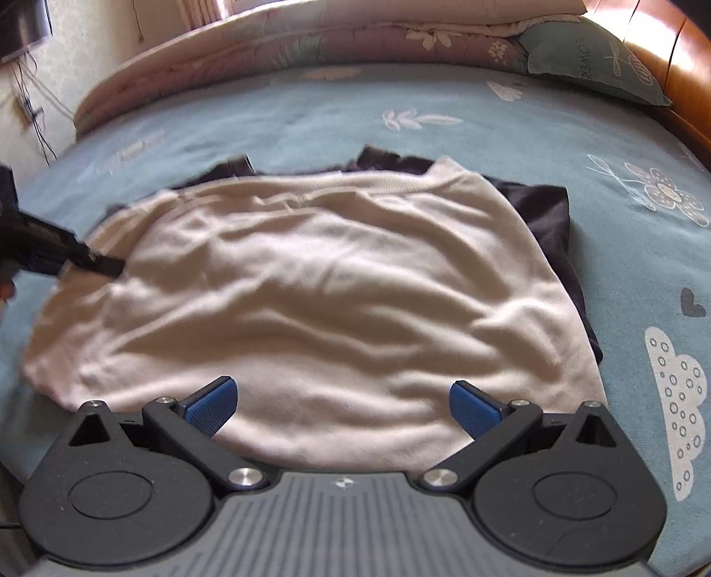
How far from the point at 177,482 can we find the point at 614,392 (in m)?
0.235

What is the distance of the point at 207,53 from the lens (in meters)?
0.747

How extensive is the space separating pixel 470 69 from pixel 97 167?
2.962ft

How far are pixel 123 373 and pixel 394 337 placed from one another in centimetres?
19.4

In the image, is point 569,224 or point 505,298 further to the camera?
point 569,224

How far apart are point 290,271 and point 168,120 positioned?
0.690m

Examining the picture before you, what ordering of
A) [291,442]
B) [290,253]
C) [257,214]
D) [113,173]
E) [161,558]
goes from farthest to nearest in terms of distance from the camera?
[113,173] → [257,214] → [290,253] → [291,442] → [161,558]

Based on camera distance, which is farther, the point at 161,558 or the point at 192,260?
the point at 192,260

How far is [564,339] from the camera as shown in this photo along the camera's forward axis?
163mm

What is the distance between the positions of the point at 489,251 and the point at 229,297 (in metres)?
0.180

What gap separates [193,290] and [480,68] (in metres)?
0.869

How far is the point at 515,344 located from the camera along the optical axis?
0.174 metres

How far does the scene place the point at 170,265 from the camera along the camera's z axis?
0.241 m

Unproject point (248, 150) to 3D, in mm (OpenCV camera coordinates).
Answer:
(-133, -213, 409)

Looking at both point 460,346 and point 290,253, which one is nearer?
point 460,346

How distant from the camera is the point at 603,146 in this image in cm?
36.1

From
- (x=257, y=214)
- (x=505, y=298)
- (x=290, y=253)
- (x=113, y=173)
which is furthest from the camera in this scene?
(x=113, y=173)

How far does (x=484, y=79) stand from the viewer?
0.562m

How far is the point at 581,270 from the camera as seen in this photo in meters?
0.219

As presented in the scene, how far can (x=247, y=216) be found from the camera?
0.857 feet

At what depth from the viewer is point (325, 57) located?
0.722 m

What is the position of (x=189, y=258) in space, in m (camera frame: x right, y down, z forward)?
(-0.123, -0.037, 0.239)

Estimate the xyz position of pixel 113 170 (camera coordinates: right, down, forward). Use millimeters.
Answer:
(-437, -254, 477)
